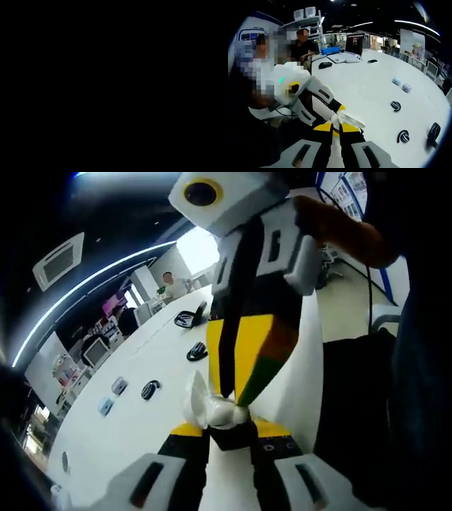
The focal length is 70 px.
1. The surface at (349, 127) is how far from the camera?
Roughly 9.1 cm.
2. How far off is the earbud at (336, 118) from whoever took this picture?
Roughly 12.9 cm.
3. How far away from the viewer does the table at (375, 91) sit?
Roughly 26.3 cm.
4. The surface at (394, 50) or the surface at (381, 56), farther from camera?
The surface at (394, 50).
